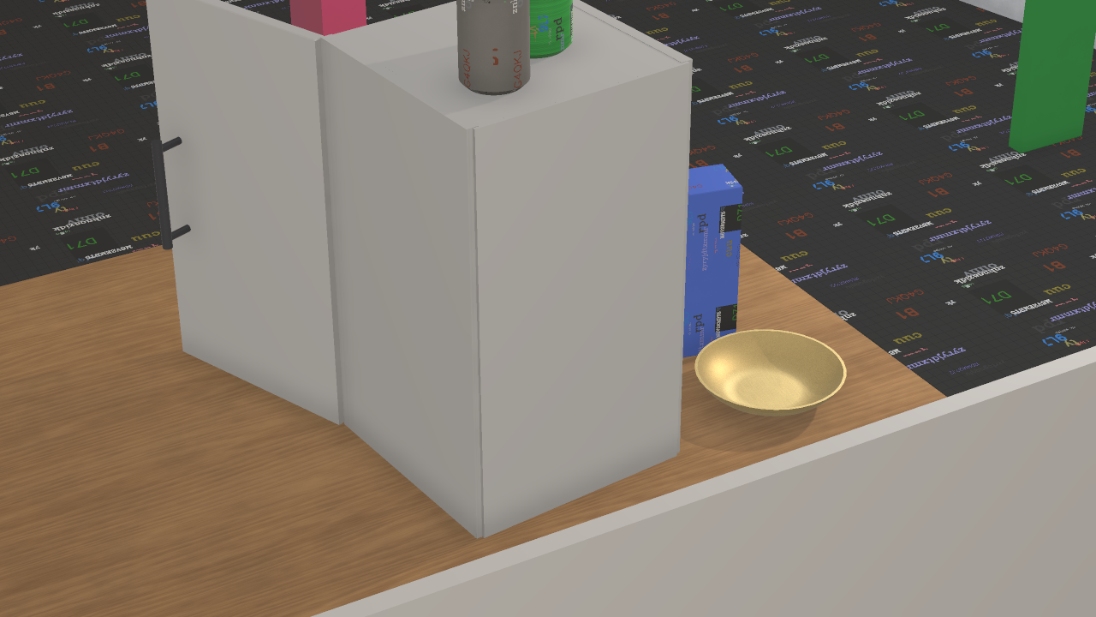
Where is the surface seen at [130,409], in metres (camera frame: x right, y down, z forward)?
(-0.438, 0.105, 2.260)

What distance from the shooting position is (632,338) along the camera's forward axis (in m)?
2.069

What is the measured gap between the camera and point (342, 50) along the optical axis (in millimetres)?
1986

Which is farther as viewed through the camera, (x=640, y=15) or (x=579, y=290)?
(x=640, y=15)

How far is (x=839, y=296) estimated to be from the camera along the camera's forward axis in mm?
4065

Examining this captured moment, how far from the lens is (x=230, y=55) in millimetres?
2095

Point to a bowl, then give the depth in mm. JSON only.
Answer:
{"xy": [770, 372], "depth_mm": 2309}

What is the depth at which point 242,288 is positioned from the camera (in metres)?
2.237

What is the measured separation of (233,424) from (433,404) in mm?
285

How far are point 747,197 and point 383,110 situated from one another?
2.521m

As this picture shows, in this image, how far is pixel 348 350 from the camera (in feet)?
7.119

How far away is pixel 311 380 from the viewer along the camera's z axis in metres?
2.226

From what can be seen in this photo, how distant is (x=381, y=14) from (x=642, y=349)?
3285 mm

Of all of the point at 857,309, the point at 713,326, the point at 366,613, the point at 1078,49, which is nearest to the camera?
the point at 366,613

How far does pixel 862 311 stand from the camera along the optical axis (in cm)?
401.8

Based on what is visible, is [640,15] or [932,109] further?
[640,15]

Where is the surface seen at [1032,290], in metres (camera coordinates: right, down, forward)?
(0.917, -0.033, 4.082)

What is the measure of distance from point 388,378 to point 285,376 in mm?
180
